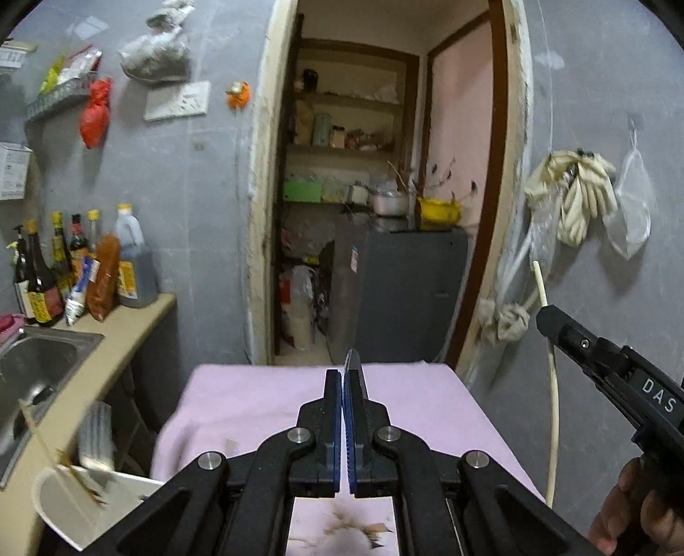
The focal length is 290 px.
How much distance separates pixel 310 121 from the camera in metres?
1.726

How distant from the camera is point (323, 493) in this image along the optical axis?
61 mm

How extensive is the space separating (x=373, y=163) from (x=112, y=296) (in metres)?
1.816

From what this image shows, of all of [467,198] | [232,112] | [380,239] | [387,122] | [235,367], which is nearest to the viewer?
[235,367]

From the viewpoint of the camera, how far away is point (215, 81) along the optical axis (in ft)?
1.691

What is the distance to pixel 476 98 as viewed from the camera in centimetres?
107.0

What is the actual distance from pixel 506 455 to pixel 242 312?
68.1 cm

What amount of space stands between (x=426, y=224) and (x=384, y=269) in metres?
0.349

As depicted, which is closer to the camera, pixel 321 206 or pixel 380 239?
pixel 380 239

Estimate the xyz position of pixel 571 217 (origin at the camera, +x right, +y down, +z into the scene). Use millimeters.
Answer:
(573, -167, 534)

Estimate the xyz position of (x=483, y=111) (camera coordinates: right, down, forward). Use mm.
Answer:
(640, -780, 1032)

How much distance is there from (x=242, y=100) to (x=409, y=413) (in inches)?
28.10

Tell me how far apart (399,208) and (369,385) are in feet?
3.633

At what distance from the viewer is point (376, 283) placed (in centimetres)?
114.4

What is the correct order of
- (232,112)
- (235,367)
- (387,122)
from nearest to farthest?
1. (235,367)
2. (232,112)
3. (387,122)

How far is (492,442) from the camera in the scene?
1.081ft

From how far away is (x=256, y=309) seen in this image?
29.13 inches

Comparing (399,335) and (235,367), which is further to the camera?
(399,335)

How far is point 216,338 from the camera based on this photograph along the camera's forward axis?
2.422 ft

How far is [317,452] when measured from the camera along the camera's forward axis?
0.070 metres

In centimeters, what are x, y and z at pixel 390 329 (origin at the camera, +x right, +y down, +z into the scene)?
(21.6, 22.5, 123.4)

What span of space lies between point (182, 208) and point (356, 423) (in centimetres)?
69.6

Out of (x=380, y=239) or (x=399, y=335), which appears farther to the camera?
(x=399, y=335)
